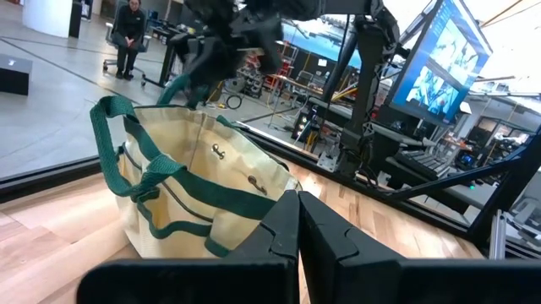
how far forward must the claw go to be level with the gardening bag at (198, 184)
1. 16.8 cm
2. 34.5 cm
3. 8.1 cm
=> 3
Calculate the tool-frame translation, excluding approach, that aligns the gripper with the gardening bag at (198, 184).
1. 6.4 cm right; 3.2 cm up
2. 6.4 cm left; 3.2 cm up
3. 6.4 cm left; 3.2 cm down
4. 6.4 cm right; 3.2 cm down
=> 3
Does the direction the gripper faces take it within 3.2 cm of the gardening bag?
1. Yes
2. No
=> 2
